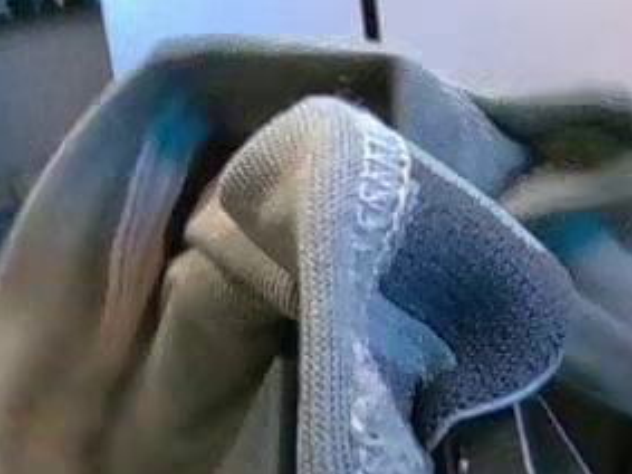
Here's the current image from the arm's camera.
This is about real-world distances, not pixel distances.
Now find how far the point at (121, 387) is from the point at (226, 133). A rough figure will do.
4 cm
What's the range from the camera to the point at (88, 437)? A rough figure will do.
14 cm
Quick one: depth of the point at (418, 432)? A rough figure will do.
8 cm
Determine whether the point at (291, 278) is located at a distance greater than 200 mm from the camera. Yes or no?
no
